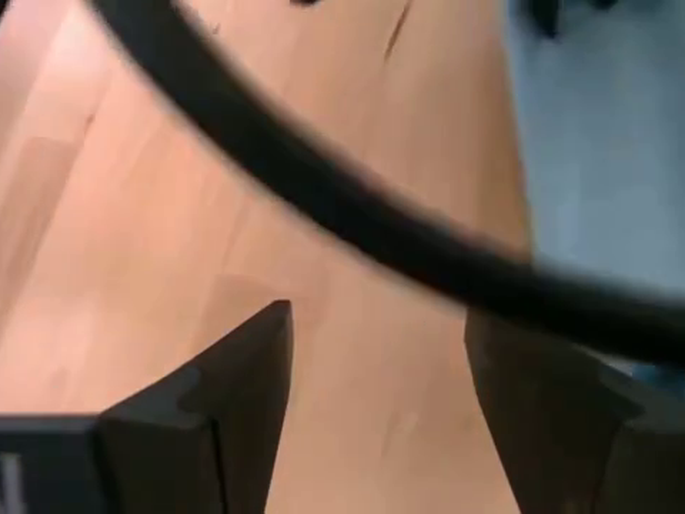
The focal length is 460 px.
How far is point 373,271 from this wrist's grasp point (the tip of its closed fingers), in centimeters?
6.7

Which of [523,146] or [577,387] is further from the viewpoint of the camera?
[523,146]

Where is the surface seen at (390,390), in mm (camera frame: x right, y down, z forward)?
(17, 47, 163)

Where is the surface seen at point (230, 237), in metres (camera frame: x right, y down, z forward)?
(-0.047, -0.008, 0.192)

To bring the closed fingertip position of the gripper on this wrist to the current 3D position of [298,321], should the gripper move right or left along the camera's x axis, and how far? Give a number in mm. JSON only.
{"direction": "left", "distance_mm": 26}

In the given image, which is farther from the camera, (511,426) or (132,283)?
(132,283)

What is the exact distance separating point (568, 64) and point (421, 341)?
0.402ft

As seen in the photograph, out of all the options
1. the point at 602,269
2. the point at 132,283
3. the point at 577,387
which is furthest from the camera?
the point at 132,283

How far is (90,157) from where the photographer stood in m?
0.219

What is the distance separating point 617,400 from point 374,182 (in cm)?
13.5

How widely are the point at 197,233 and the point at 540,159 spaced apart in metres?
0.140

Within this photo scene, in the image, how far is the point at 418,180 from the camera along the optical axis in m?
0.182

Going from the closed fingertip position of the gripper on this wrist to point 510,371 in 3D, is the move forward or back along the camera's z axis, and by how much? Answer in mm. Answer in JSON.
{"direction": "back", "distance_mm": 24}

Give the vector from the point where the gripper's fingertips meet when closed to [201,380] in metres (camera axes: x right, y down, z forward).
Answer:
(-0.031, 0.000, -0.040)

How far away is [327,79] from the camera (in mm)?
203

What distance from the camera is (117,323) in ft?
0.629

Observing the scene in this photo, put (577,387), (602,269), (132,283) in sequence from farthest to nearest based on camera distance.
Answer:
(132,283) → (602,269) → (577,387)

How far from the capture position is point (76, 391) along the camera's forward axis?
0.615ft

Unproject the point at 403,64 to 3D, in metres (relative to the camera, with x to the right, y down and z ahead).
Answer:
(0.026, -0.082, 0.197)

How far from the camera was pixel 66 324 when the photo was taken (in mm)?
197

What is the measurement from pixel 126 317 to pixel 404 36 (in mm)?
170

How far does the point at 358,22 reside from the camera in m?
0.208

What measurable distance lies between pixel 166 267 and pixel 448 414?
0.127m

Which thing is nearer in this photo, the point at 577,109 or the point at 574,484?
the point at 574,484

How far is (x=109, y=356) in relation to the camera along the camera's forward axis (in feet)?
0.619

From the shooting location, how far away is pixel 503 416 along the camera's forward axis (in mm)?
89

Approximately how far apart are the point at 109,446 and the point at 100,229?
0.191 metres
